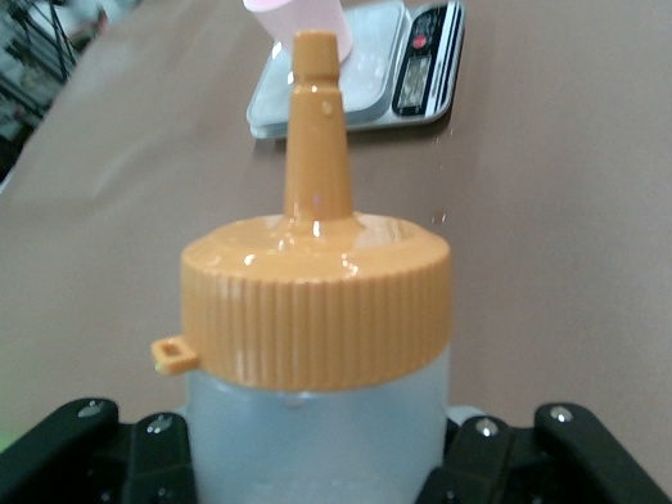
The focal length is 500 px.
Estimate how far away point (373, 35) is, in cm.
46.4
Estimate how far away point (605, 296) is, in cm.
29.5
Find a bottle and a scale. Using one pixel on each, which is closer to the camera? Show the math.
Bottle: at (311, 346), depth: about 7.9 cm
Scale: at (397, 82), depth: about 43.6 cm
Compare the depths: 7.9 < 43.6
Closer to the camera: bottle
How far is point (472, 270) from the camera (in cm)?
33.8
